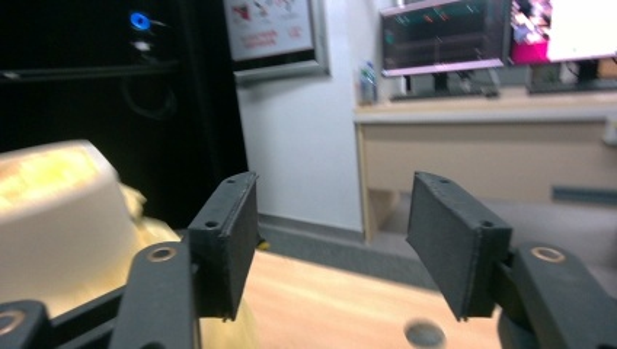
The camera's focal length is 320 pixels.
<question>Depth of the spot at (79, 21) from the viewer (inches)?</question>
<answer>Depth: 47.1in.</answer>
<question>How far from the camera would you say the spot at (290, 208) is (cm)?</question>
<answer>About 191.0cm.</answer>
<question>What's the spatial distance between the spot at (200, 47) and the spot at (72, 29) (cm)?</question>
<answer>~49.0cm</answer>
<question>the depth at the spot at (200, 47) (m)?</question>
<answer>Around 1.486m.</answer>
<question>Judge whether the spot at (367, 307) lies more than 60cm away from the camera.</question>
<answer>No</answer>
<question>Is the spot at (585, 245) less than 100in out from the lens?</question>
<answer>Yes</answer>
